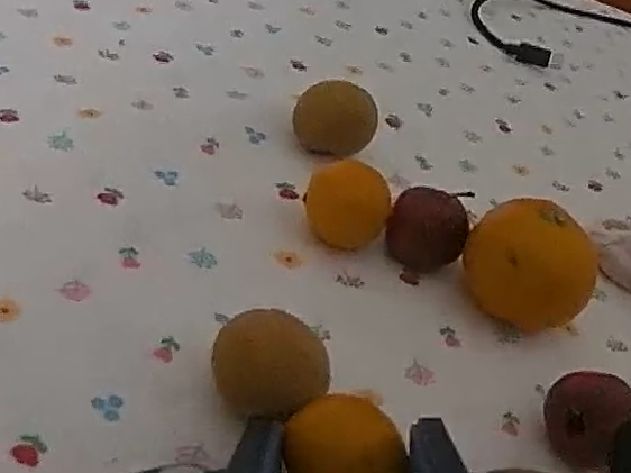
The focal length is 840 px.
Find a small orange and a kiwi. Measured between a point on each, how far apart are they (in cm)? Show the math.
Small orange: pixel (345, 196), depth ≈ 23.8 cm
Kiwi: pixel (270, 363), depth ≈ 17.6 cm
Difference across the image ≈ 4.2 cm
Depth difference = 23.8 - 17.6 = 6.2 cm
Total distance = √(difference across the image² + depth difference²) = √(4.2² + 6.2²) = 7.5 cm
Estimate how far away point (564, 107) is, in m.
0.395
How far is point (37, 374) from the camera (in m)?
0.175
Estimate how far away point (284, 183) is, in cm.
26.3
